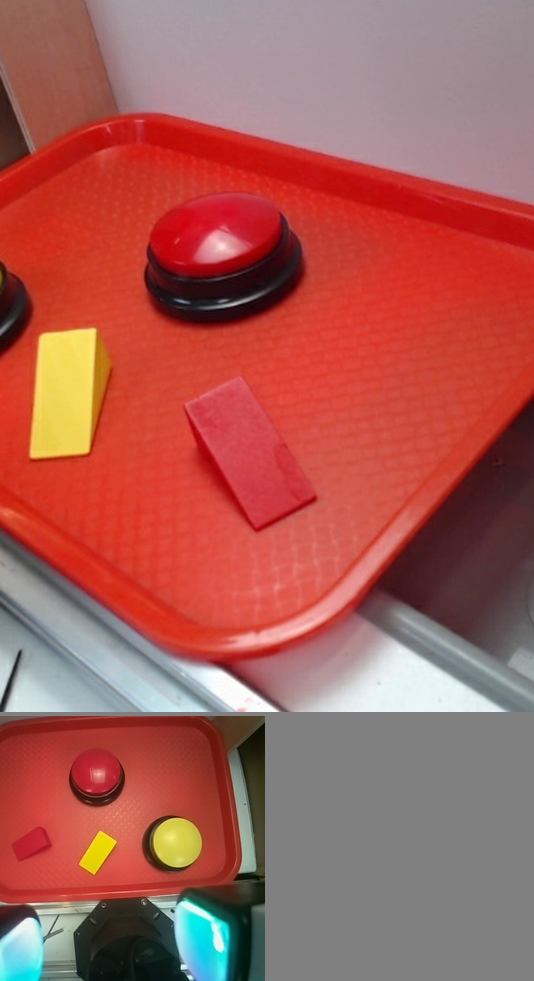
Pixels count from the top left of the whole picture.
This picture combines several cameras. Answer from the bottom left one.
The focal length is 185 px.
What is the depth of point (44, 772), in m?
0.292
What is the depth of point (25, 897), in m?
0.266
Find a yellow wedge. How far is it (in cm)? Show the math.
Location: (98, 851)
Edge pixels: (86, 870), (108, 835)
Size in pixels = √((108 - 86)² + (870 - 835)²) = 41 px
Physical size ≈ 6.4 cm
Distance = focal length · physical size / size in pixels = 185 · 6.4 / 41 = 28.9 cm
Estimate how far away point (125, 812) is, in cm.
29.0
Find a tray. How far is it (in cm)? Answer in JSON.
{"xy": [2, 780], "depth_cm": 29.0}
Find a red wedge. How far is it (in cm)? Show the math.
Location: (31, 843)
Edge pixels: (26, 834), (36, 853)
Size in pixels = √((36 - 26)² + (853 - 834)²) = 21 px
Physical size ≈ 3.3 cm
Distance = focal length · physical size / size in pixels = 185 · 3.3 / 21 = 29.1 cm
